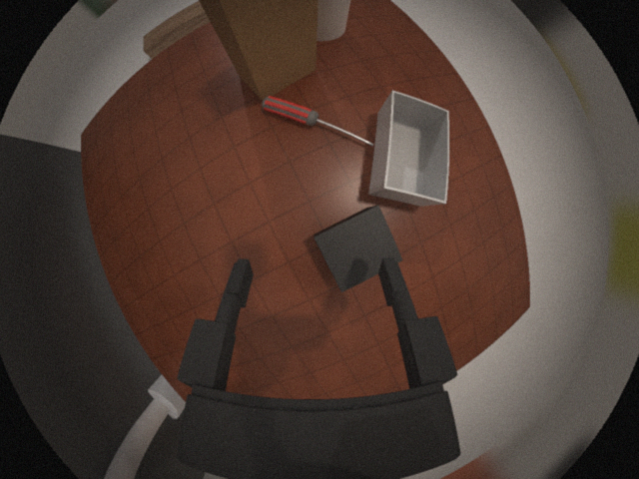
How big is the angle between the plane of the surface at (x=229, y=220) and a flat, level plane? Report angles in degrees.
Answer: Around 0°.
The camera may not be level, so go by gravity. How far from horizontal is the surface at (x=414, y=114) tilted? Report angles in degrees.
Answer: Around 90°.
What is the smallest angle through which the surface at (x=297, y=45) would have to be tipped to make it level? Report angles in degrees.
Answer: Around 90°.
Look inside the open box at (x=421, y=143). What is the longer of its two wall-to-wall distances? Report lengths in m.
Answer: Around 0.111 m.
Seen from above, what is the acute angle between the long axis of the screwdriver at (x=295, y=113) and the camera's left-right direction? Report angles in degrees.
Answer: Around 24°.
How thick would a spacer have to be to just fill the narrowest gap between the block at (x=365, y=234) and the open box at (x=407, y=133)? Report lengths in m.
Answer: Around 0.016 m.
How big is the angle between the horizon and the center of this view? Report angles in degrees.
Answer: Around 84°.
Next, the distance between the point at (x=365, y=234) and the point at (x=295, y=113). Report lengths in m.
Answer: Around 0.162 m.
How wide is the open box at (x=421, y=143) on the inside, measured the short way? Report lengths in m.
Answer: Around 0.069 m.
